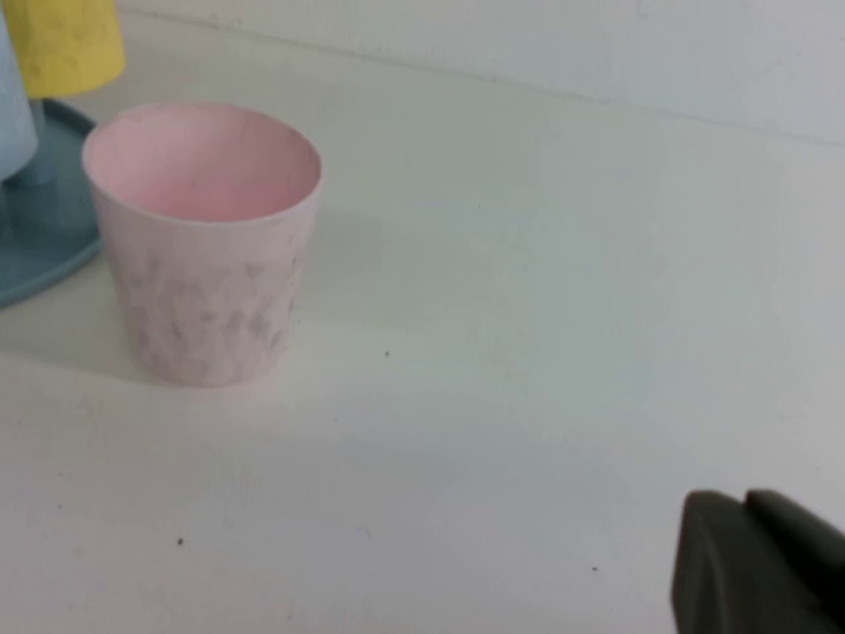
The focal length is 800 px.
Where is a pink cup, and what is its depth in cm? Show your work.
Position in the image: (206, 188)
Edges: (202, 103), (202, 385)
Apparent span = 385 - 103 = 282 px
Actual span: about 10.6 cm
Depth = focal length * actual span / apparent span = 800 * 10.6 / 282 = 30.1 cm
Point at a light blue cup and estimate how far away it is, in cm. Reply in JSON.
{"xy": [19, 141], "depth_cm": 29.4}
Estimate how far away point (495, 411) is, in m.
0.338
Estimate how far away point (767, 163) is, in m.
0.571
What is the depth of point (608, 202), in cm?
48.7
